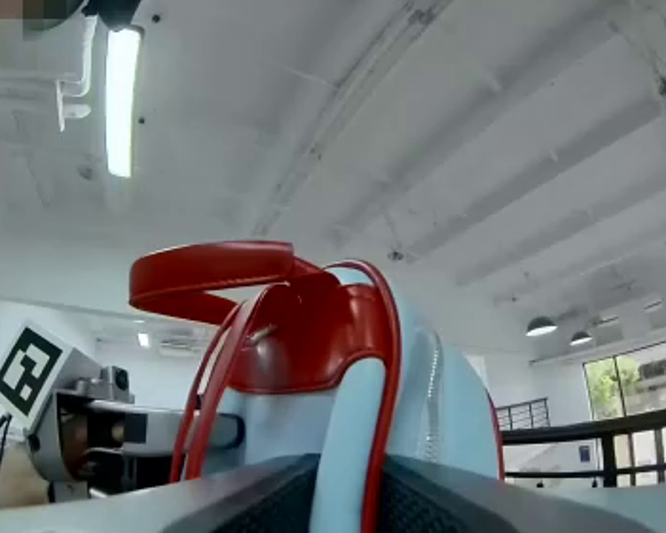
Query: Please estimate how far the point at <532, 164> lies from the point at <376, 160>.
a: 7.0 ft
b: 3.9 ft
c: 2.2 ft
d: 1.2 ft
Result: a
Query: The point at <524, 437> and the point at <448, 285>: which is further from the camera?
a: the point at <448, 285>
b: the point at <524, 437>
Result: a
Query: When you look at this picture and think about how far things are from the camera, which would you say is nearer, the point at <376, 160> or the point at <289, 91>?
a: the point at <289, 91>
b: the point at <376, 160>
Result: a
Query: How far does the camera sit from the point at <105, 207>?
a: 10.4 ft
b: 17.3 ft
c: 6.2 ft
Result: a
